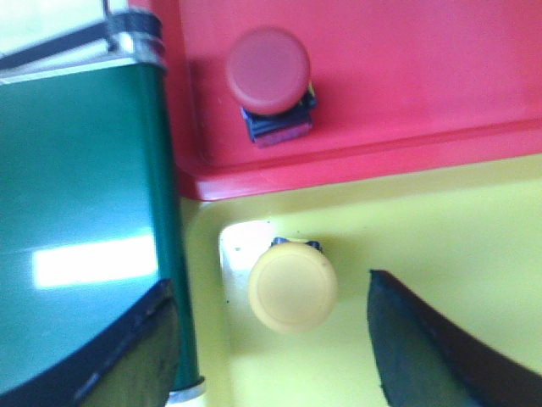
In the depth comparison of the yellow tray @ x=456, y=232 and the yellow button @ x=292, y=281, the closer one is the yellow button.
Seen from the camera, the red button @ x=268, y=64 lies at a depth of 19 cm.
The red tray @ x=428, y=84 lies at roughly 26 cm from the camera.
In reality, the red button @ x=268, y=64 is 4 cm wide.
The width across the yellow button @ x=292, y=281 works out to 4 cm.
